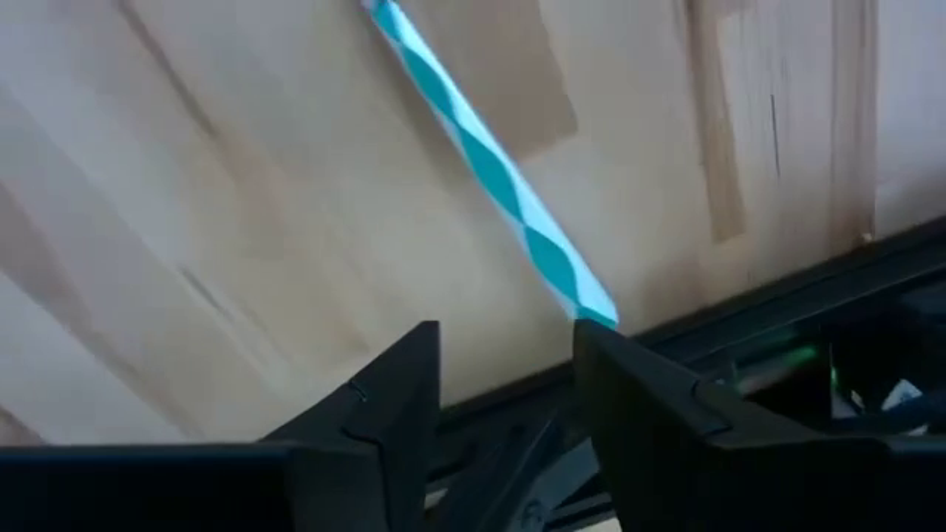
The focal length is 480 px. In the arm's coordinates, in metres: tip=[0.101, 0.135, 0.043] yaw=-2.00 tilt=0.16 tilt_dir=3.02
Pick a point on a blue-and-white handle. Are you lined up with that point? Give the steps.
Blue-and-white handle: pixel (580, 293)
Where the gripper would land: (494, 237)
Offset right in the picture ≈ 0.029 m
Offset up in the picture ≈ -0.018 m
Picture right, in the arm's axes = (cos(yaw), sin(yaw)) = (cos(-2.00), sin(-2.00)) = (-0.416, -0.909)
Picture up, in the arm's axes = (-sin(yaw), cos(yaw)) = (0.909, -0.416)
Move = offset right × picture right + offset up × picture up = 0.029 × (-0.416, -0.909) + (-0.018) × (0.909, -0.416) = (-0.028, -0.019) m
Goal = tip + move = (0.101, 0.135) + (-0.028, -0.019) = (0.073, 0.116) m
Distance to move = √((-0.028)² + (-0.019)²) = 0.034 m
Lined up (within 0.02 m)? 0.034 ≥ 0.02, so no
